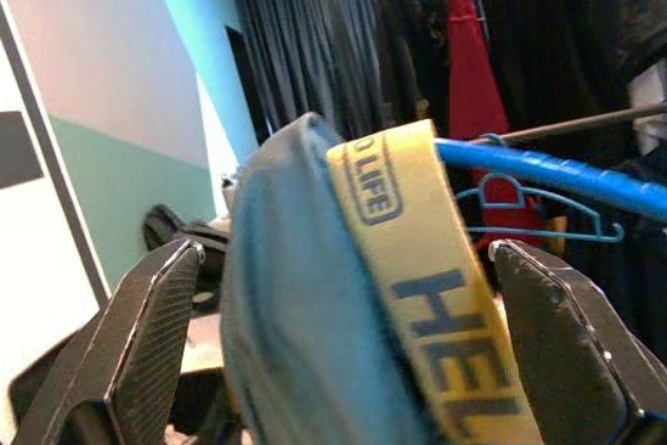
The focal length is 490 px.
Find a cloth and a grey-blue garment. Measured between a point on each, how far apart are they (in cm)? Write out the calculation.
Cloth: pixel (395, 198), depth ~ 11.5 cm
Grey-blue garment: pixel (320, 378), depth ~ 11.7 cm
Difference across the image ~ 4.7 cm
Depth difference = 11.7 - 11.5 = 0.2 cm
Straight-line distance = sqrt(difference across the image**2 + depth difference**2) = sqrt(4.7**2 + 0.2**2) = 4.7 cm
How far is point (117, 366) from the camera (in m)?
0.070
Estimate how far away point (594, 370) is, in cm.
7.1
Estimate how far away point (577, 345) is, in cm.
7.5
